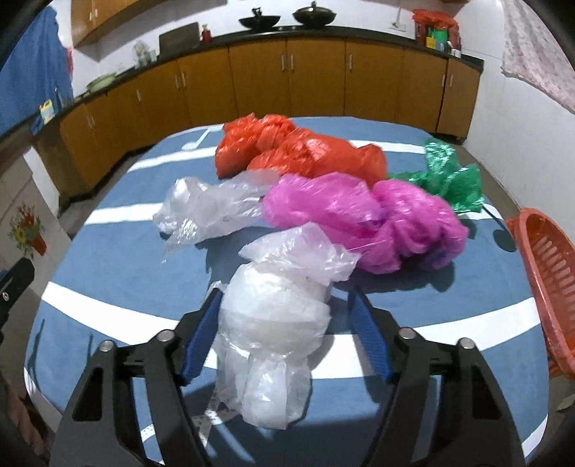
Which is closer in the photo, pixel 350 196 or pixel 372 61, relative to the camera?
pixel 350 196

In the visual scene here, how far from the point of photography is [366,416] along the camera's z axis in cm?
8.4

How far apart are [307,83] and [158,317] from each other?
5.000 feet

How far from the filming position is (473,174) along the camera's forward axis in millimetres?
140

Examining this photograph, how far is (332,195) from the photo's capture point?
11.1 centimetres

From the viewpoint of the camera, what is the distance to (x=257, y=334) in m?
0.086

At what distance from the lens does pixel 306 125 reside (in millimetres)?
338

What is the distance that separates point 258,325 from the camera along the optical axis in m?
0.085

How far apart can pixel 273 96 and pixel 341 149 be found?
1.434 meters

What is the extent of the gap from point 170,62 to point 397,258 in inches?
68.96

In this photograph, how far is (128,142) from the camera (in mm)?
1478

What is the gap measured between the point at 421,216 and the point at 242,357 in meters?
0.118

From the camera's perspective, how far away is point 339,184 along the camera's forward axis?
0.375 ft

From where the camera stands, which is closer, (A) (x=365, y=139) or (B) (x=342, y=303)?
(B) (x=342, y=303)

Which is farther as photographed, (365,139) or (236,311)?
(365,139)

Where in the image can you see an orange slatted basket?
(550,273)

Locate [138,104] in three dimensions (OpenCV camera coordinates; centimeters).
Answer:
(-118.1, -102.3, 123.4)

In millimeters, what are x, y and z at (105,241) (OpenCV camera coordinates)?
(-205, 9, 188)
